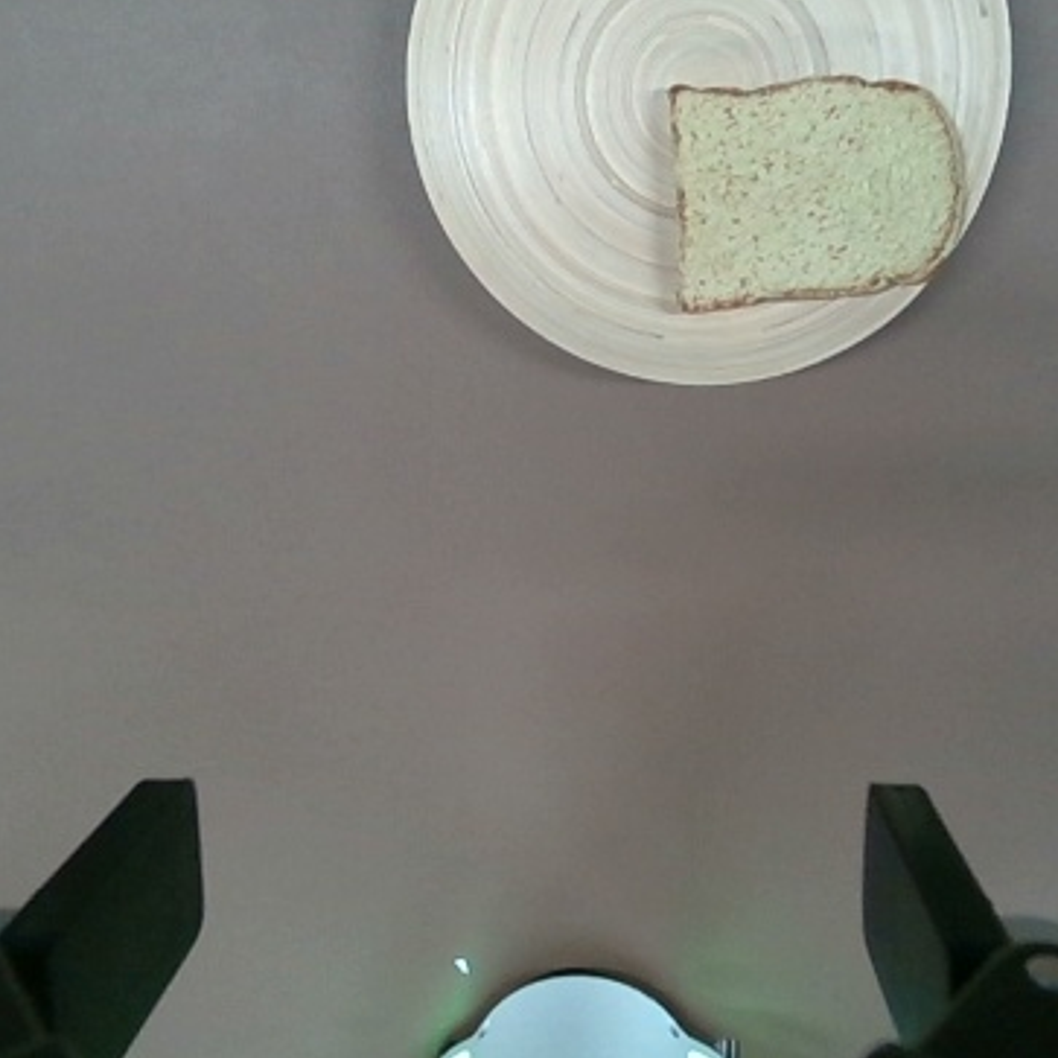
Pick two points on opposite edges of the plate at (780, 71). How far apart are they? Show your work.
True span ≈ 30.2 cm
Edge pixels: (409, 71), (1009, 71)
Span in the image = 1009 - 409 = 600 px
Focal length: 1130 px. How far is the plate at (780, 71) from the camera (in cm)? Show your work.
Depth = focal length × true span / span in the image = 1130 × 30.2 / 600 = 56.9 cm
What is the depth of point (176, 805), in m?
0.14
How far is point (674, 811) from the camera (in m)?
0.70
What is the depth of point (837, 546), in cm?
66.1
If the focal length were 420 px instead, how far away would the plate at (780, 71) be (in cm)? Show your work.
Depth = focal length × true span / span in the image = 420 × 30.2 / 600 = 21.1 cm
